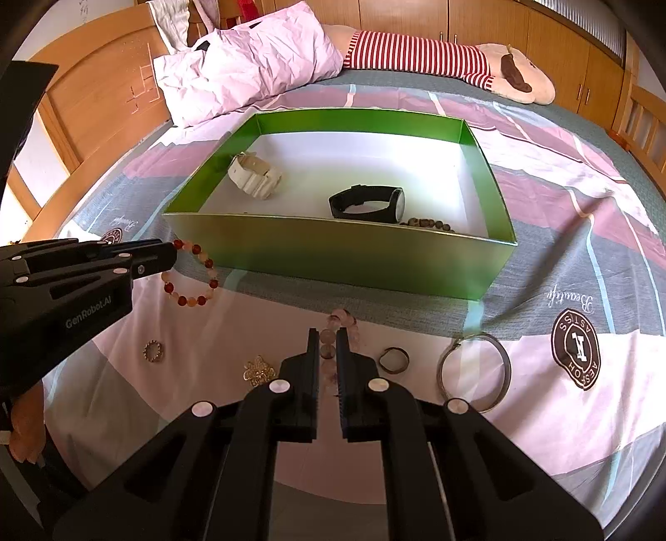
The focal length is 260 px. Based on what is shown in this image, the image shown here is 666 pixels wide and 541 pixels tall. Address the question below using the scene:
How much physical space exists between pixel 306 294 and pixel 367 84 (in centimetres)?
65.7

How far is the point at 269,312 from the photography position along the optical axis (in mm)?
202

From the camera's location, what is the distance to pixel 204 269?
237 millimetres

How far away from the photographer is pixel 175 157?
413 millimetres

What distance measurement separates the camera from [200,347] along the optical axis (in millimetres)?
189

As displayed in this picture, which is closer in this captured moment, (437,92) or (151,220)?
(151,220)

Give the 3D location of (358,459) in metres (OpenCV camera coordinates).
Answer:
(0.019, 0.122, 0.133)

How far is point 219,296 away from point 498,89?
957mm

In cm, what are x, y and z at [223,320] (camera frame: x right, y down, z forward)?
(-8.9, 4.1, 20.1)

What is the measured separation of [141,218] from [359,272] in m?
0.341

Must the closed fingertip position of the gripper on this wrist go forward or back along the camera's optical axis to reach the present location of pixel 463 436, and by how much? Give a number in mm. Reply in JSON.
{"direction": "back", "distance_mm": 78}

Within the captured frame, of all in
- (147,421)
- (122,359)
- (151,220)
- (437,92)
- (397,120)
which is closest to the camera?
(147,421)

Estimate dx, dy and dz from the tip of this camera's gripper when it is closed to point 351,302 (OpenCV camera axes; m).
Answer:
(0.017, -0.012, 0.071)

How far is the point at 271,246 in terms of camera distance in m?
0.188

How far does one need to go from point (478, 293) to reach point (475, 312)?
0.016 metres

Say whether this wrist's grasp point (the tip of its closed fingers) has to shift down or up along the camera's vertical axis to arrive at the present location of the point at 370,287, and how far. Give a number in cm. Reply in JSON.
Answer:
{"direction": "up", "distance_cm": 2.4}

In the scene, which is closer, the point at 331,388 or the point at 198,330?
the point at 331,388

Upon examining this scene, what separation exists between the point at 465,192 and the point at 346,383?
255 millimetres

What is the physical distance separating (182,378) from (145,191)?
1.190 ft

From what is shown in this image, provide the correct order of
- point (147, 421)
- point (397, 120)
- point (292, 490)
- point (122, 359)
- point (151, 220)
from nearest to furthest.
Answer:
1. point (292, 490)
2. point (147, 421)
3. point (122, 359)
4. point (397, 120)
5. point (151, 220)

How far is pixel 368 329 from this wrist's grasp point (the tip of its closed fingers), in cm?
6.4

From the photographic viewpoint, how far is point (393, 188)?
23.8cm

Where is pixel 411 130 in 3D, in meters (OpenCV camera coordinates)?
(0.101, -0.173, 0.268)

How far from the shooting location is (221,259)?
22.4 centimetres

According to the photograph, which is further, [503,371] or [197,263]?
[197,263]

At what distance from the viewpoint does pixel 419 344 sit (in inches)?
6.88

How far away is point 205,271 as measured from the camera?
9.22 inches
